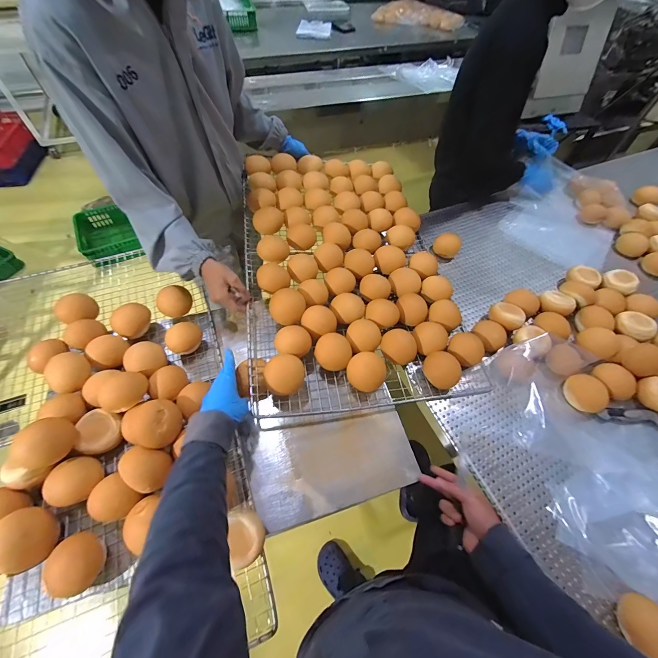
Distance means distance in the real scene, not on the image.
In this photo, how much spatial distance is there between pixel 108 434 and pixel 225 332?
29.6 centimetres

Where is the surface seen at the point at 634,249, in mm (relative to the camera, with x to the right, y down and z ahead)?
(931, -242, 912)

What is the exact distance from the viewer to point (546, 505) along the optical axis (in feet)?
1.79

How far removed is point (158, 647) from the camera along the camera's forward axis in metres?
0.23

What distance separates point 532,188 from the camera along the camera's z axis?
102.2 centimetres

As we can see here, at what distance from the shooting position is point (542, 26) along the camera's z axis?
0.77 meters

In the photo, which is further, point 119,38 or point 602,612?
point 119,38

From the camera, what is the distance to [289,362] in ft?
1.92

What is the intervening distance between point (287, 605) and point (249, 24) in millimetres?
2987

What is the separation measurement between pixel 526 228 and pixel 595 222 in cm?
23.7

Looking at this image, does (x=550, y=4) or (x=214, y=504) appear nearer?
(x=214, y=504)

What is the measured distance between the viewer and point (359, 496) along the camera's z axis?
56.5cm

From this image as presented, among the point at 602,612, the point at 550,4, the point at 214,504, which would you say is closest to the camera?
the point at 214,504

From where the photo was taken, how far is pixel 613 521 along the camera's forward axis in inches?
20.79

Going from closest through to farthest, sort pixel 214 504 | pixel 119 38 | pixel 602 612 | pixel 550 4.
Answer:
pixel 214 504
pixel 602 612
pixel 119 38
pixel 550 4

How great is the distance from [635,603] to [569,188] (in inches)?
45.89

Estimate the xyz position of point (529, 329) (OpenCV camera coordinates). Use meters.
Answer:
(0.476, 0.002, 0.710)

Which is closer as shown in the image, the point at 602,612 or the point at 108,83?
the point at 602,612

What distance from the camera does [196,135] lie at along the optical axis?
706 millimetres

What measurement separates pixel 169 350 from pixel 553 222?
1.24m

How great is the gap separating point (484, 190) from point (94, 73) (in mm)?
1107

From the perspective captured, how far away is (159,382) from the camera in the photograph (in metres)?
0.58

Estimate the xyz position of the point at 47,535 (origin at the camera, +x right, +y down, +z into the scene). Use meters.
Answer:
(-0.456, 0.334, 0.485)
